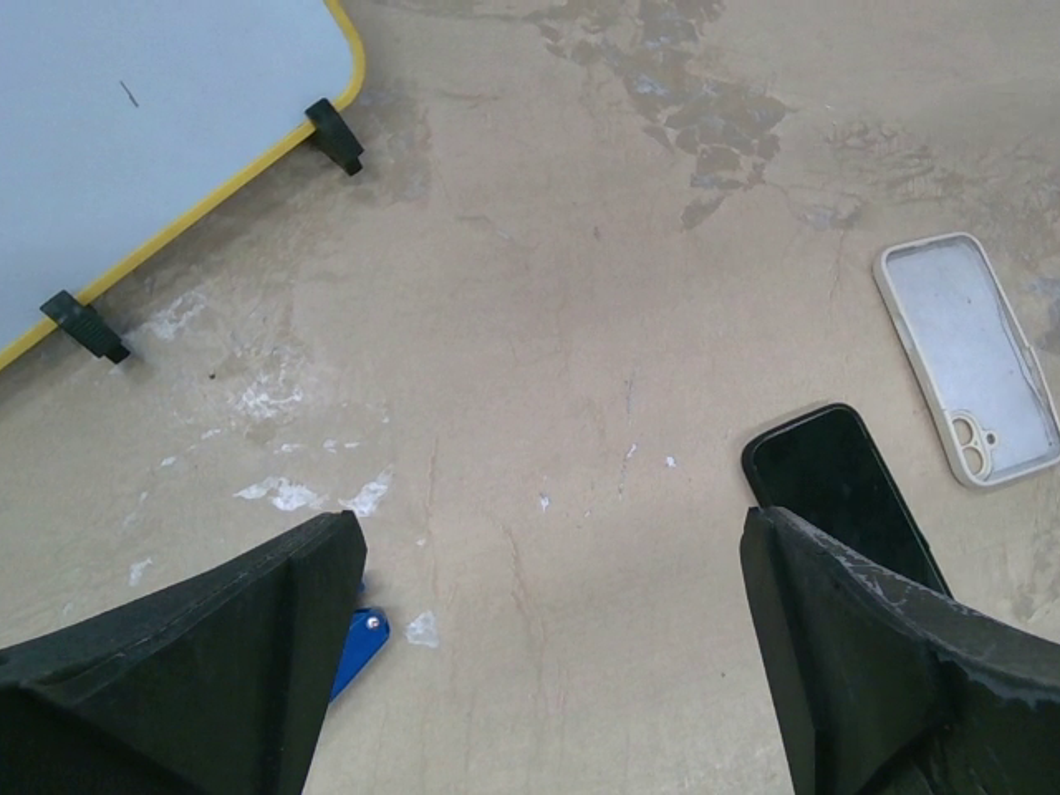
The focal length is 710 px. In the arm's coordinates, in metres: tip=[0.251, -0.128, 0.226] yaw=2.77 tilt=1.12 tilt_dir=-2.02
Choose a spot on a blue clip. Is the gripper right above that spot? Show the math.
Blue clip: pixel (368, 630)
Spot straight below the gripper: (504, 576)
Error right in the picture ~ -0.060 m
Error up in the picture ~ -0.025 m
Picture right, in the arm's axes = (cos(yaw), sin(yaw)) = (cos(2.77), sin(2.77)) = (-0.932, 0.363)
Picture up, in the arm's axes = (-sin(yaw), cos(yaw)) = (-0.363, -0.932)
Move = error right * picture right + error up * picture up = -0.060 * (-0.932, 0.363) + (-0.025) * (-0.363, -0.932) = (0.065, 0.002) m
New position = tip + move = (0.251, -0.128) + (0.065, 0.002) = (0.316, -0.126) m
Distance to move = sqrt(0.065**2 + 0.002**2) = 0.065 m
Lined up (within 0.02 m)? 0.065 >= 0.02, so no
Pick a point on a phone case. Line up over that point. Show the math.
Phone case: pixel (974, 360)
Spot straight below the gripper: (504, 576)
Error right in the picture ~ 0.277 m
Error up in the picture ~ 0.130 m
Picture right, in the arm's axes = (cos(yaw), sin(yaw)) = (cos(2.77), sin(2.77)) = (-0.932, 0.363)
Picture up, in the arm's axes = (-sin(yaw), cos(yaw)) = (-0.363, -0.932)
Move = error right * picture right + error up * picture up = 0.277 * (-0.932, 0.363) + 0.130 * (-0.363, -0.932) = (-0.305, -0.021) m
New position = tip + move = (0.251, -0.128) + (-0.305, -0.021) = (-0.054, -0.149) m
Distance to move = sqrt((-0.305)**2 + (-0.021)**2) = 0.306 m
Lined up to begin with (within 0.02 m)? 0.306 >= 0.02, so no
